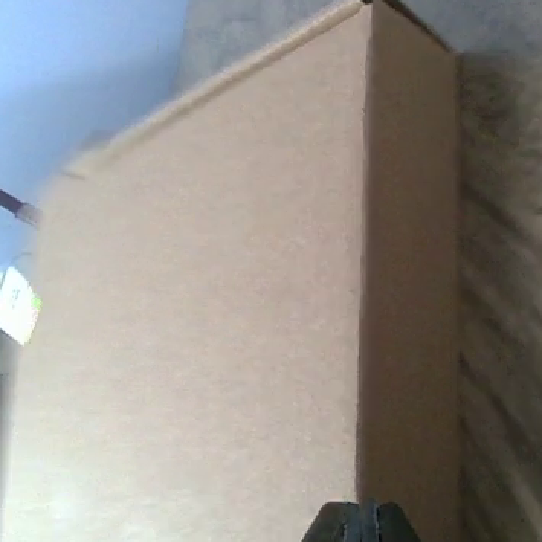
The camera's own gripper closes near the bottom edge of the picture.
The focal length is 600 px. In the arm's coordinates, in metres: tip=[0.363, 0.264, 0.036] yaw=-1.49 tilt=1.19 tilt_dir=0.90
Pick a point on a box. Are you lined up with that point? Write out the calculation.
Box: at (237, 364)
Where the gripper would land, going straight down: (499, 530)
Gap right in the picture ≈ -0.045 m
Gap up in the picture ≈ 0.035 m
Picture right, in the arm's axes = (cos(yaw), sin(yaw)) = (cos(-1.49), sin(-1.49)) = (0.081, -0.997)
Picture up, in the arm's axes = (-sin(yaw), cos(yaw)) = (0.997, 0.081)
Move = gap right × picture right + gap up × picture up = -0.045 × (0.081, -0.997) + 0.035 × (0.997, 0.081) = (0.031, 0.048) m
New position = tip + move = (0.363, 0.264) + (0.031, 0.048) = (0.394, 0.312) m
Length of the move = √(0.031² + 0.048²) = 0.057 m
Lined up (within 0.02 m)? 0.057 ≥ 0.02, so no
